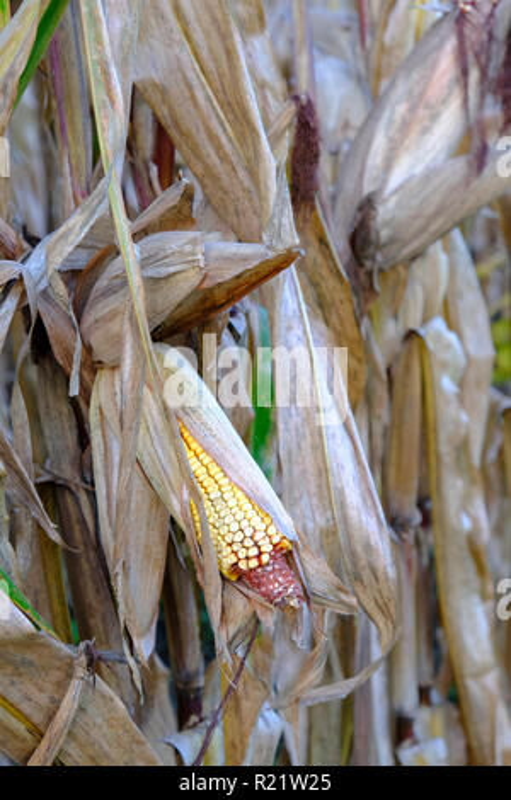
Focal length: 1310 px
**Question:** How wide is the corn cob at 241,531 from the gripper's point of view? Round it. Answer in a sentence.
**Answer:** Side to side, the width of the corn cob at 241,531 is about 4 centimeters.

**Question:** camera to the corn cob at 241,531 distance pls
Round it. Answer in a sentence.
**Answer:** The distance from the camera to the corn cob at 241,531 is 81 centimeters.

